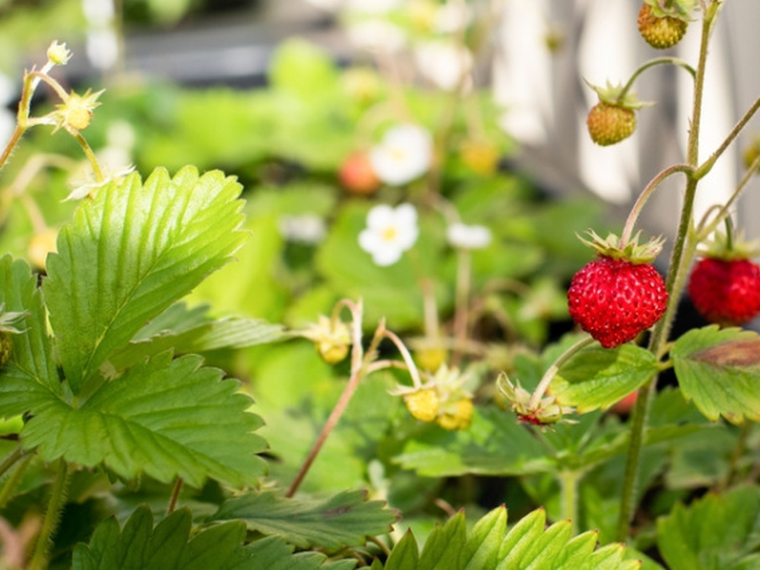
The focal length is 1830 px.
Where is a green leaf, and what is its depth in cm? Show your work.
Position in the image: (156, 425)
Endpoints: (27, 423), (258, 425)
Apparent size = sqrt((258 - 27)^2 + (425 - 423)^2) = 231 px
Actual size ≈ 3.2 cm
Distance = focal length * actual size / apparent size = 1830 * 3.2 / 231 = 25.4 cm
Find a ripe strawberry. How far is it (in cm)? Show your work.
Position in the image: (617, 291)
Endpoints: (601, 344), (634, 239)
Apparent size = sqrt((634 - 601)^2 + (344 - 239)^2) = 110 px
Actual size ≈ 1.6 cm
Distance = focal length * actual size / apparent size = 1830 * 1.6 / 110 = 26.6 cm
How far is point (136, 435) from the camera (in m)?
0.252
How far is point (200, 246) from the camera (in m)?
0.270
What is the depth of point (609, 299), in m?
0.259
